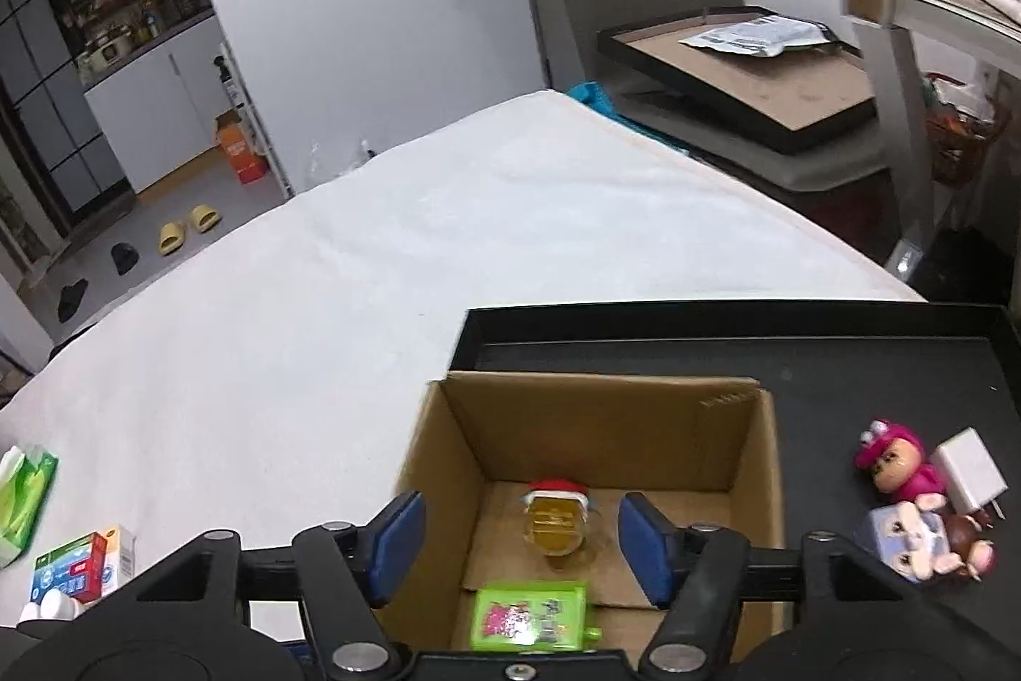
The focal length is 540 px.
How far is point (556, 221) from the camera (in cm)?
48.4
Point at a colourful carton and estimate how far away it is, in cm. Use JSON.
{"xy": [82, 567], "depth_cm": 28.0}
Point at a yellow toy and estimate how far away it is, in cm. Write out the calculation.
Location: (559, 524)
Edge pixels: (556, 478), (556, 559)
Apparent size = 559 - 478 = 81 px
Physical size ≈ 4.1 cm
Distance from the camera = focal length × physical size / apparent size = 540 × 4.1 / 81 = 27.3 cm
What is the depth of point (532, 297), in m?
0.422
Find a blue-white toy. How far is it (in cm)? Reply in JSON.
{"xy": [902, 538], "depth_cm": 20.7}
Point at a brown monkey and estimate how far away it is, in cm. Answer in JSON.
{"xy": [965, 549], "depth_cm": 19.9}
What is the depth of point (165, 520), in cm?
34.3
